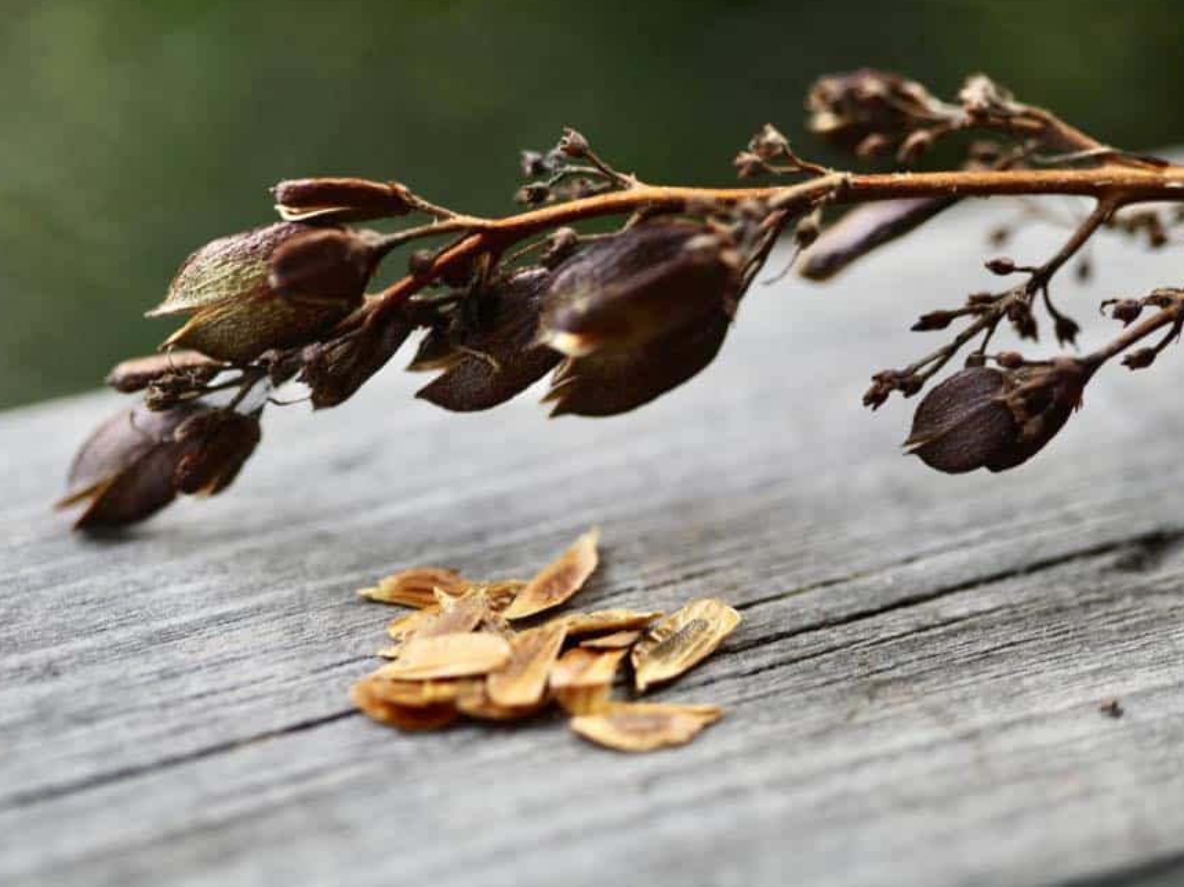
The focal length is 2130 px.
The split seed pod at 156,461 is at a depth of 162 mm.
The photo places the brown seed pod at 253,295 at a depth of 144 mm.
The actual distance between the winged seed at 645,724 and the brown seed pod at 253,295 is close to 40 mm.
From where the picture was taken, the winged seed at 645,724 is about 132 mm away.
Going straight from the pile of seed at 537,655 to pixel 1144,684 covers 39 mm.
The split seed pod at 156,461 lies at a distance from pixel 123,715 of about 32 mm.
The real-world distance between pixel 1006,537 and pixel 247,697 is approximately 62 mm.
